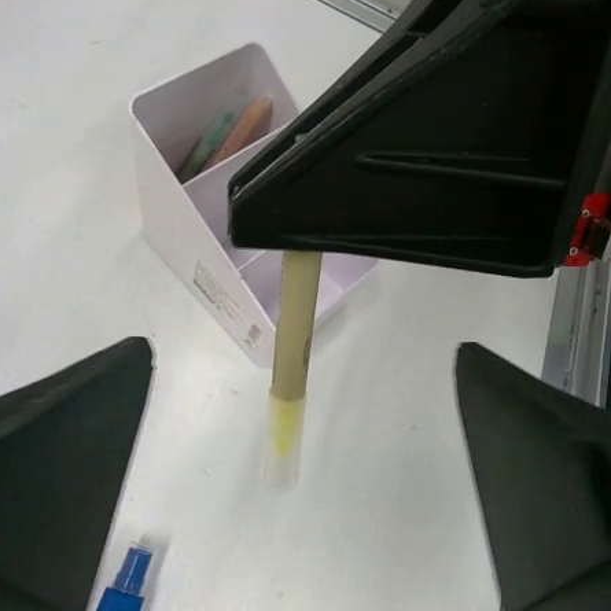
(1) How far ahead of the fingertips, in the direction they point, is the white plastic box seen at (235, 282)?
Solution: 11.8 cm.
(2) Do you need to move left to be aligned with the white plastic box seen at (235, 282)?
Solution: Yes.
